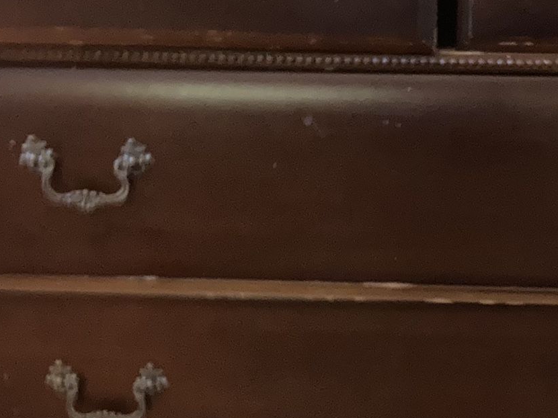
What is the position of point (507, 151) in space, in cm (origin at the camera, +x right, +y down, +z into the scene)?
(20, -5, 84)

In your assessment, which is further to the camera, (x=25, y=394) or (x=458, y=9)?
(x=25, y=394)

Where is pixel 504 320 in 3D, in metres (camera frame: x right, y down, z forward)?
(0.21, 0.11, 0.90)

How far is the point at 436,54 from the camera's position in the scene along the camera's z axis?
0.84 m

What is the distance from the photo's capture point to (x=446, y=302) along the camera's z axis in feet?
2.94

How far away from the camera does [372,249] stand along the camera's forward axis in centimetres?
89

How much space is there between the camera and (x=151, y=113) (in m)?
0.88

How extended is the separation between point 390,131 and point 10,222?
364 millimetres

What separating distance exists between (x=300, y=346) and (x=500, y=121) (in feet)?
0.95

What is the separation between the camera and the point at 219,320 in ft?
3.08

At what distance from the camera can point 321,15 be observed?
836 mm

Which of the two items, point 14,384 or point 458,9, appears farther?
point 14,384

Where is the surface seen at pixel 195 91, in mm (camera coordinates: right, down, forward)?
(-72, -104, 875)

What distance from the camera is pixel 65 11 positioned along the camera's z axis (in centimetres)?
87

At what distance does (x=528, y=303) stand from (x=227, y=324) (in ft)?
0.95

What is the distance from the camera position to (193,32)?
0.86 meters

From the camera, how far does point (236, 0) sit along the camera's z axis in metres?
0.84

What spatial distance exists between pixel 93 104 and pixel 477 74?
0.34m

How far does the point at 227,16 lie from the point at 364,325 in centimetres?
31

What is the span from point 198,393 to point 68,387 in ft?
0.41
